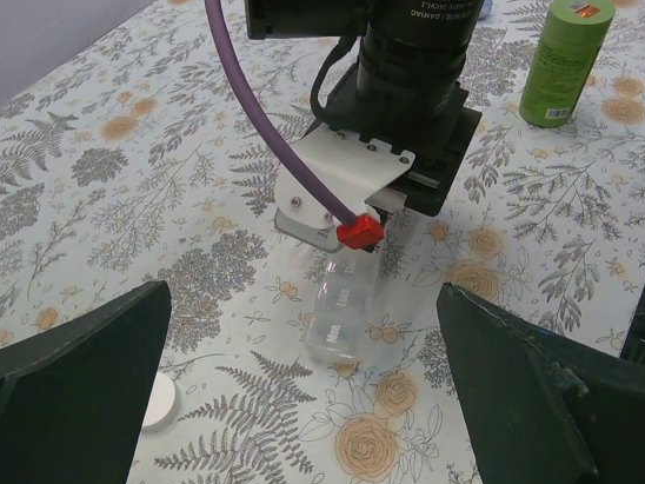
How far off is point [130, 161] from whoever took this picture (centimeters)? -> 47.8cm
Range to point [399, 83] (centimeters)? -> 25.1cm
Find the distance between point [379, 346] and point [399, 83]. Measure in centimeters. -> 18.4cm
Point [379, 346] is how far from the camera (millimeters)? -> 337mm
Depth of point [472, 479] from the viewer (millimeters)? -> 282mm
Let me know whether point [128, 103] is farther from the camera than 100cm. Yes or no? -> no
